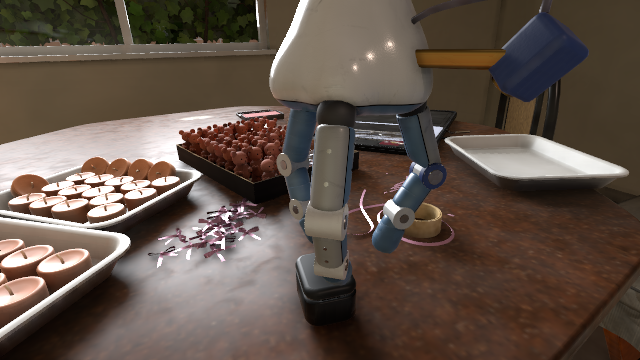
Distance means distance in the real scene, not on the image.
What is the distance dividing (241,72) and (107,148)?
1.39 m

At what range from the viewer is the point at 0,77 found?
1.52m

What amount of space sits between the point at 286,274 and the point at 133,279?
0.417 feet

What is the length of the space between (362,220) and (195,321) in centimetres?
19.2

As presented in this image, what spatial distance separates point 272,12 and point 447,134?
159.7 cm

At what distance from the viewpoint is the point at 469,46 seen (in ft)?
8.48

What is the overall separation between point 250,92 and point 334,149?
1.98 meters

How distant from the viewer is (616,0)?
1935 millimetres

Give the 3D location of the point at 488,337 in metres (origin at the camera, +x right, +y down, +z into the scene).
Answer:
(0.106, 0.099, 0.206)

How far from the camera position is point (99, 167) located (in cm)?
47.7

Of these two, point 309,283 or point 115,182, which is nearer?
point 309,283

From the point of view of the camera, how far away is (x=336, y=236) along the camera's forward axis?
150 millimetres

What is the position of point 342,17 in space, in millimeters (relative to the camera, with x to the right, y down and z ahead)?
(10, -72, 144)

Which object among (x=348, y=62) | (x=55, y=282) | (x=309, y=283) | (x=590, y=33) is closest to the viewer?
(x=348, y=62)

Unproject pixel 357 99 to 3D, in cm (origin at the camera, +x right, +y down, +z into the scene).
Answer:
(1.7, -3.6, 14.6)

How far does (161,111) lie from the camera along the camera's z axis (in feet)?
6.03

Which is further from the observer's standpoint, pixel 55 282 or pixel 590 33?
pixel 590 33

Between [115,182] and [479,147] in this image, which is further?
[479,147]

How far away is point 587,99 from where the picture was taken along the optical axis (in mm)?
2158

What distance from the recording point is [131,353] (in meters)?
0.20

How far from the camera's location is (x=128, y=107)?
1765 mm

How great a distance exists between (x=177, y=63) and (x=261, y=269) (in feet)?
6.00

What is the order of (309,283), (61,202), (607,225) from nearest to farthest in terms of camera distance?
(309,283)
(607,225)
(61,202)
